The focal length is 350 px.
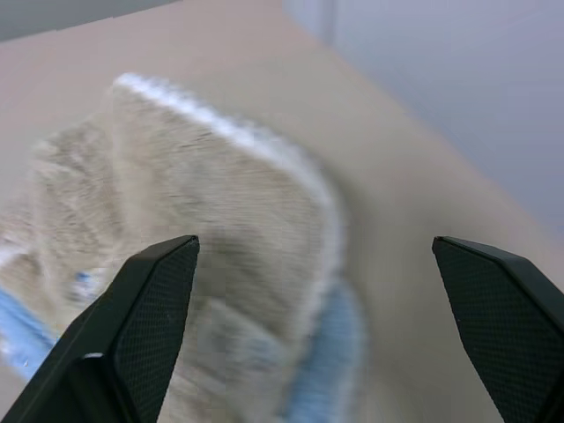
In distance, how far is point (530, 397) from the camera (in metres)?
0.06

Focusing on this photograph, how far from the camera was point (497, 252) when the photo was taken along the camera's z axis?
7.8 centimetres

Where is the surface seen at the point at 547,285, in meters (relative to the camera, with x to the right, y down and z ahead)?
(0.053, 0.014, 0.067)

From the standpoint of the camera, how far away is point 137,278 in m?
0.07

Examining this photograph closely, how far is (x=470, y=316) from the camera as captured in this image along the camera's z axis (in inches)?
3.27

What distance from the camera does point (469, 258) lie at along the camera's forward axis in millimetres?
83

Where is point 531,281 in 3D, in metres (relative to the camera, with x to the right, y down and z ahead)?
(0.050, 0.014, 0.067)

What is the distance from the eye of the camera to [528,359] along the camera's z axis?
64 millimetres

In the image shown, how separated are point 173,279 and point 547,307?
76 millimetres

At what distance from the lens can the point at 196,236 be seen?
0.336 feet

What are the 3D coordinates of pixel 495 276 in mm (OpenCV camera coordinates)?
(46, 14, 73)

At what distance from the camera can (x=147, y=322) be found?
0.07 meters

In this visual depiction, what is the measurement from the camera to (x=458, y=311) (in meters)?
0.09

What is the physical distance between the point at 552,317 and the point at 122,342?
0.07 m

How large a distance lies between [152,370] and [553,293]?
7.9 cm

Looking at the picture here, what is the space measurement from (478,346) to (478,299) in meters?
0.01
